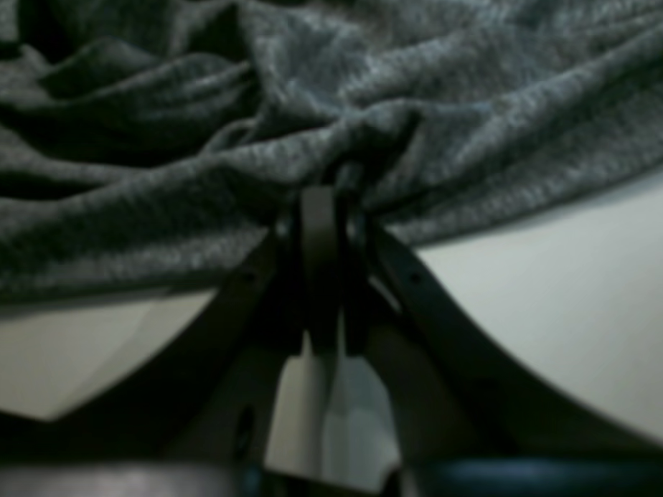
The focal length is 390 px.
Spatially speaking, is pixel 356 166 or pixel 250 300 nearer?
pixel 250 300

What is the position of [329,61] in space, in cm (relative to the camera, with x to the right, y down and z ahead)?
(-0.1, -6.1, 12.7)

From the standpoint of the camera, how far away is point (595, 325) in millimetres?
116

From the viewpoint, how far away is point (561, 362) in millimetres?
115

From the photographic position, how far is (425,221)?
0.399ft

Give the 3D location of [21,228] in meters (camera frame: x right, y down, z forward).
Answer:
(-0.095, -0.006, 0.120)

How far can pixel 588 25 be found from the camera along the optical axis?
13.6 cm

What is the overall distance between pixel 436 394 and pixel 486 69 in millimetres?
112

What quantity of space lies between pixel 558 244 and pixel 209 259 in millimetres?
109

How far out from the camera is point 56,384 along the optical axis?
0.422 feet

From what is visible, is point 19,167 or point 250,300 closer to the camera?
point 250,300

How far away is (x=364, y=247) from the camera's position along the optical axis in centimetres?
9.4

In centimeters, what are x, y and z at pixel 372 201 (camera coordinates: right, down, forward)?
(1.2, -1.4, 11.9)

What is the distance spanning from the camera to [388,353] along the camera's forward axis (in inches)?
3.25

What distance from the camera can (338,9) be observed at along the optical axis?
0.143 m

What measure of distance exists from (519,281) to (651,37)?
90 millimetres

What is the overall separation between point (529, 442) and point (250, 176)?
0.096m

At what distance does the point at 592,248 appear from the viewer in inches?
4.80

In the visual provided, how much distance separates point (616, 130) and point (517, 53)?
0.041m

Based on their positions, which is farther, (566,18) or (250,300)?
(566,18)
